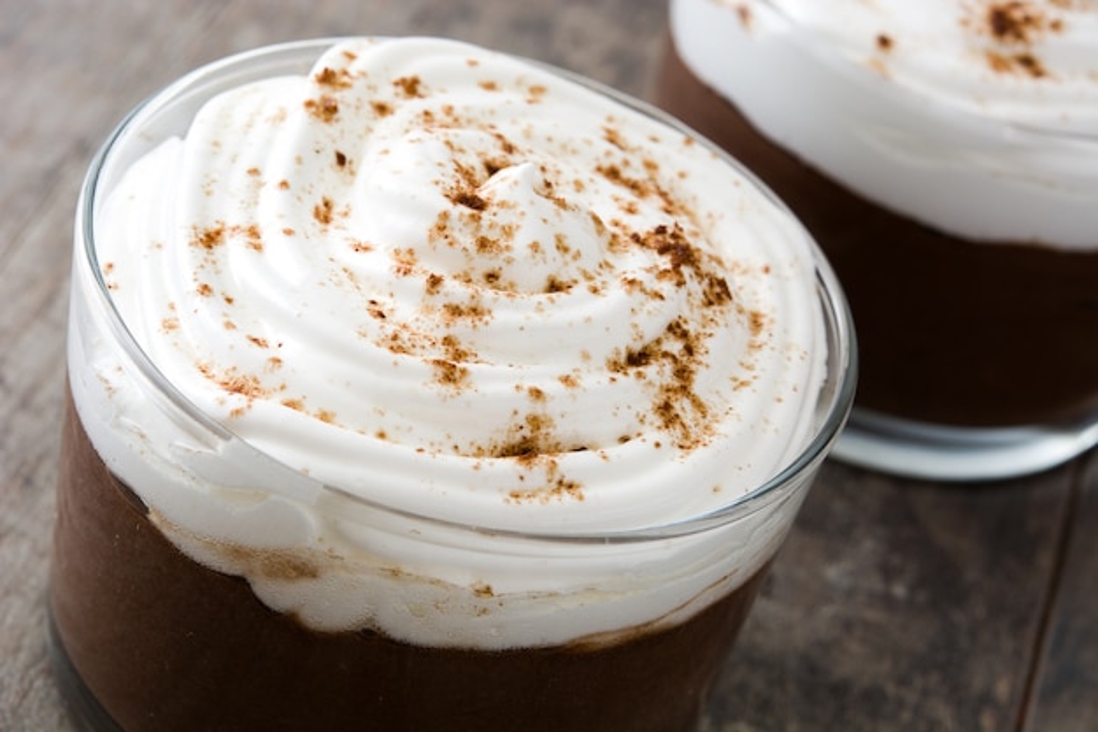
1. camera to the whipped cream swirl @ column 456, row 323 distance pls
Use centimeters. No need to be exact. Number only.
25
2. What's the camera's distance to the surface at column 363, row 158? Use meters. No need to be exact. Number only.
0.27
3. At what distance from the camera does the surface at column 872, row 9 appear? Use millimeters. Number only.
326
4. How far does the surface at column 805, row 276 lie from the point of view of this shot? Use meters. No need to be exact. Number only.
0.28
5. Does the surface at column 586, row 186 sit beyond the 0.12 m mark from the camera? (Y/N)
Y
